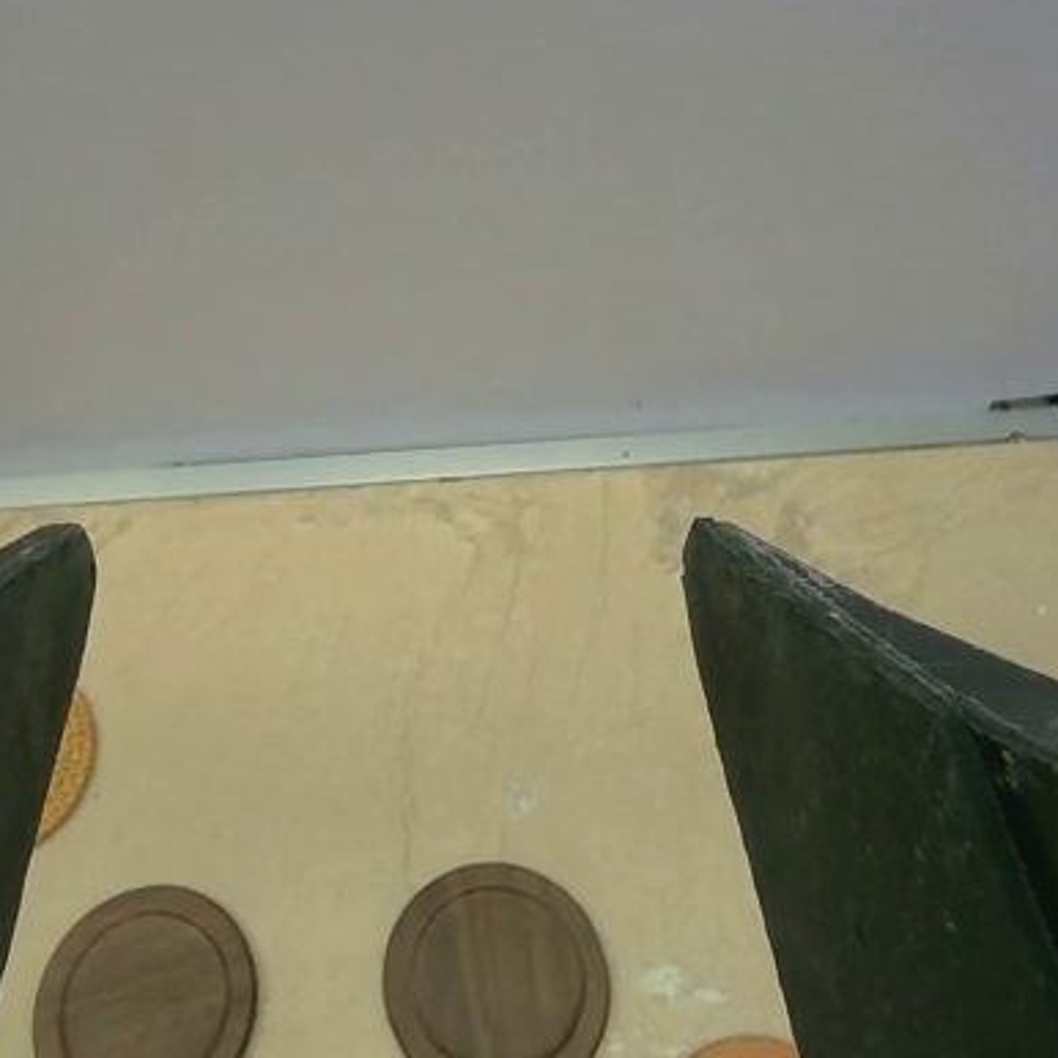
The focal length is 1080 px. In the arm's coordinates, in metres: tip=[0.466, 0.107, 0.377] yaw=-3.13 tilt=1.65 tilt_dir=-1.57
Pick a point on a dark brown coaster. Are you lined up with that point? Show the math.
Dark brown coaster: pixel (494, 968)
Where the gripper would land if lowered vertically: below the image
Error right in the image ~ 0.012 m
Error up in the image ~ 0.049 m
Image right, in the arm's axes = (cos(yaw), sin(yaw)) = (cos(-3.13), sin(-3.13)) = (-1.000, -0.012)
Image up, in the arm's axes = (-sin(yaw), cos(yaw)) = (0.012, -1.000)
Move = error right * image right + error up * image up = 0.012 * (-1.000, -0.012) + 0.049 * (0.012, -1.000) = (-0.011, -0.049) m
New position = tip + move = (0.466, 0.107) + (-0.011, -0.049) = (0.455, 0.058) m
Length of the move = sqrt((-0.011)**2 + (-0.049)**2) = 0.050 m
Lined up (within 0.02 m)? 0.050 >= 0.02, so no
